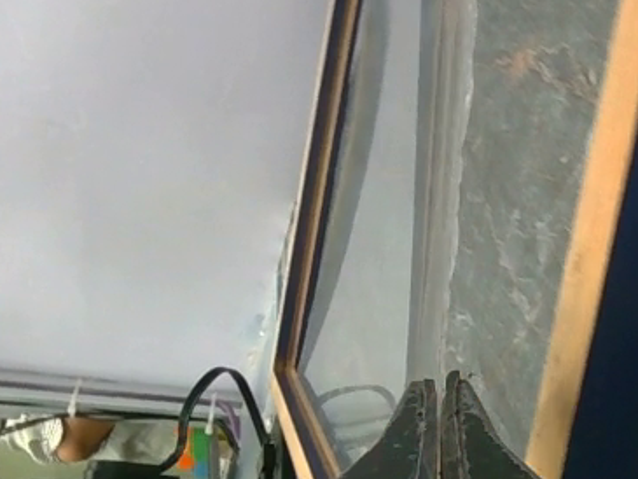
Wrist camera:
1. Please identify which of the spot at pixel (521,37) and the spot at pixel (266,116) is nearest the camera.
spot at pixel (521,37)
2. Distance between the spot at pixel (198,254) and the spot at pixel (217,173) please
[mm] Leave out the unit.
97
3. i need the depth for the spot at pixel (217,173)
[mm] Leave out the unit.
694
4. Of the two, the spot at pixel (271,67) and the spot at pixel (602,194), which is closest to the camera?
spot at pixel (602,194)
5. From the camera's point of view, is the spot at pixel (598,439) more than 200 millimeters away?
No
6. For this image, determine the depth of the spot at pixel (198,254). [mm] Leave out the unit.
753
7. How far from the spot at pixel (598,439) is the spot at pixel (521,37) (mm)? Leave out the unit.
146
8. Taking depth into account, what's the distance between the spot at pixel (602,194) and the spot at pixel (271,67) (mm)? Leave out the unit.
516
